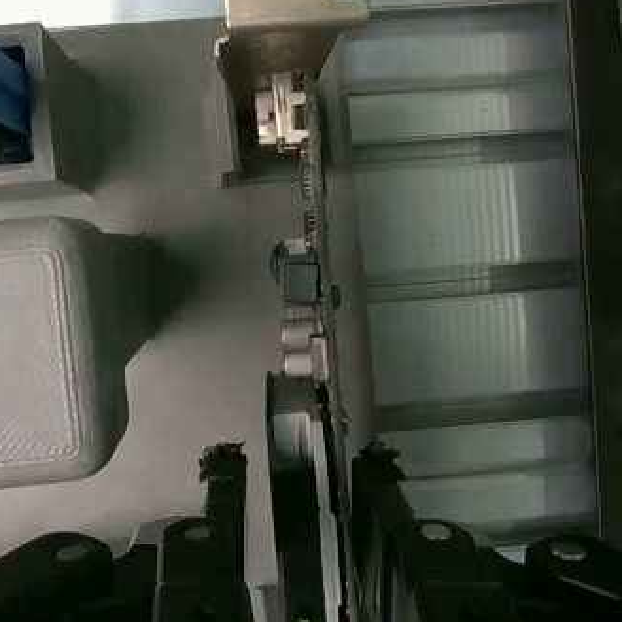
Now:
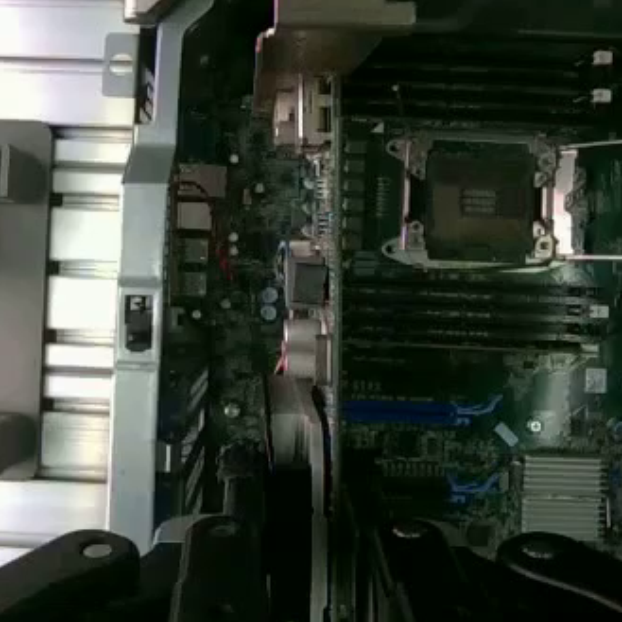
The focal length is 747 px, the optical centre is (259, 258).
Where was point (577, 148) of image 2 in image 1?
out of view
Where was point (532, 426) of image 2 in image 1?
out of view
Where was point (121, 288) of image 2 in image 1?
out of view
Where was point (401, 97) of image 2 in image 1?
out of view
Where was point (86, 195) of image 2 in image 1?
[415, 148]
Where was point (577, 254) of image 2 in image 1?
out of view
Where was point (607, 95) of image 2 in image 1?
out of view
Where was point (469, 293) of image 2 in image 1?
out of view
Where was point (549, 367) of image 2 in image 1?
out of view
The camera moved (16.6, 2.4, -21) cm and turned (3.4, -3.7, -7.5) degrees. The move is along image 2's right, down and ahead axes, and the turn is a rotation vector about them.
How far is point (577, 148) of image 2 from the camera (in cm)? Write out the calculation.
Same point in image 1: out of view, so can't triangulate
Estimated depth ≈ 40.0 cm
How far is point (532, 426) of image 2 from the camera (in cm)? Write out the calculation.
Same point in image 1: out of view, so can't triangulate
Estimated depth ≈ 40.2 cm
